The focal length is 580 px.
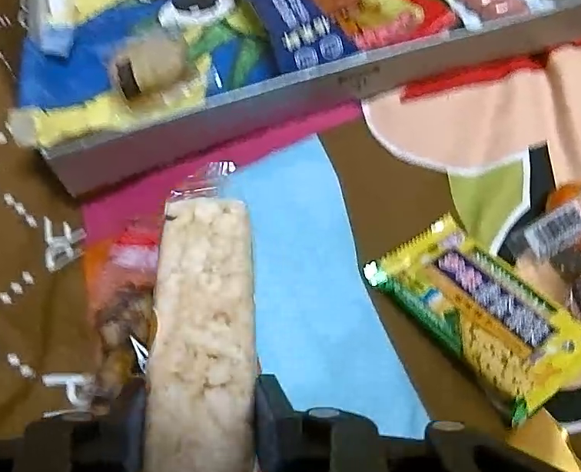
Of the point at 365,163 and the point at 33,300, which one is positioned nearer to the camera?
the point at 33,300

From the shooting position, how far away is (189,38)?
349 mm

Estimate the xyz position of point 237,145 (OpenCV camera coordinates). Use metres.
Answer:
(-0.027, -0.047, 0.295)

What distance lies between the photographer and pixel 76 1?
0.386 metres

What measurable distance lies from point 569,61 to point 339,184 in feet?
0.590

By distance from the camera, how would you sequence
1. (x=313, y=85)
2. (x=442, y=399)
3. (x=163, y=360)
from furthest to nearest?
(x=313, y=85), (x=442, y=399), (x=163, y=360)

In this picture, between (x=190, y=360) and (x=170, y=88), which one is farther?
(x=170, y=88)

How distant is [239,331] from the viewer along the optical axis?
15.2 cm

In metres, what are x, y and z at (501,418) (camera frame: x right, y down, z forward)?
(0.086, 0.071, 0.209)

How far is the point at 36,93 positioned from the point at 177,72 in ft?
0.262

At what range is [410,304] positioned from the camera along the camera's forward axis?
25.3 cm

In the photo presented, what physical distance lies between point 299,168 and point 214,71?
0.302 ft

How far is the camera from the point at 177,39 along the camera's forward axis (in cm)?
31.3

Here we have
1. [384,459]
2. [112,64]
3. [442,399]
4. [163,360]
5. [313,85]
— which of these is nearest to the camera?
[384,459]

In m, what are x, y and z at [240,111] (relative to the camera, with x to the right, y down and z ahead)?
(-0.024, -0.062, 0.279)

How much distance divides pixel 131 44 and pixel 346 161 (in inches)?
5.67

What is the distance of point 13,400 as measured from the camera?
218mm

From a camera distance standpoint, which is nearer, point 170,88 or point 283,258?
point 283,258

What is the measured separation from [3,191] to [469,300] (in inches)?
9.58

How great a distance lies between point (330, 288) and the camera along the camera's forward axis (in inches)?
10.35

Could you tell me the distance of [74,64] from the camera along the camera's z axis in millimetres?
337

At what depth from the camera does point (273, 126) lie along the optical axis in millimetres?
296

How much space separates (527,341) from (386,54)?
0.502 ft
